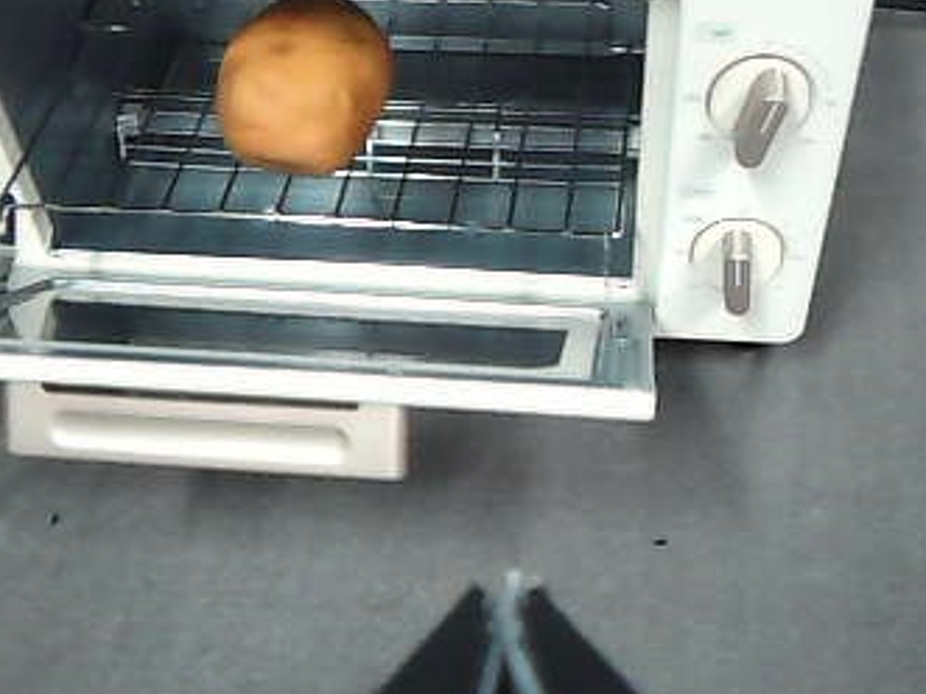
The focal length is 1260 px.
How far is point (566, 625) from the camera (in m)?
0.117
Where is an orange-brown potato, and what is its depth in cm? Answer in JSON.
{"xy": [309, 68], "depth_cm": 48.1}
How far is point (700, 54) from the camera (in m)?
0.438
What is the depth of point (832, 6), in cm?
42.0
